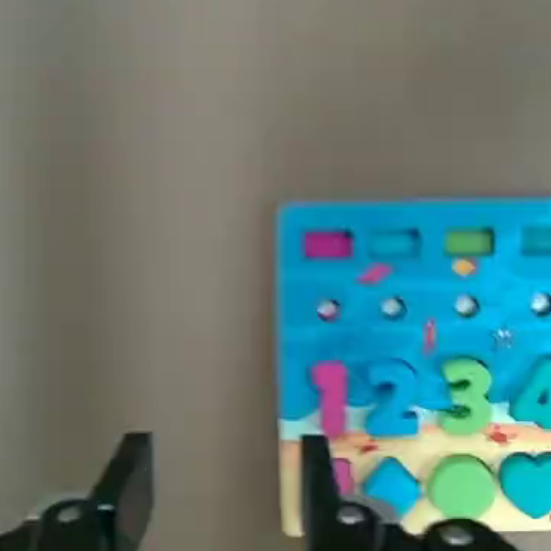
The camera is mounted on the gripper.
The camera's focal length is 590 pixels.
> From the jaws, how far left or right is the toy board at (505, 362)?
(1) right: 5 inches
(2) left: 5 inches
(1)
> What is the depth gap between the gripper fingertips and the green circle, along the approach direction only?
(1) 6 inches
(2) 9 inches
(1)
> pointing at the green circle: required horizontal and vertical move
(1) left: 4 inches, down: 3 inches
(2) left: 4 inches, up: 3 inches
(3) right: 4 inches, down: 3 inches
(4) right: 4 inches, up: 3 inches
(3)
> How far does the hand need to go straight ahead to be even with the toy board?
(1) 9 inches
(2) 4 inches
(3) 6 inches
(3)
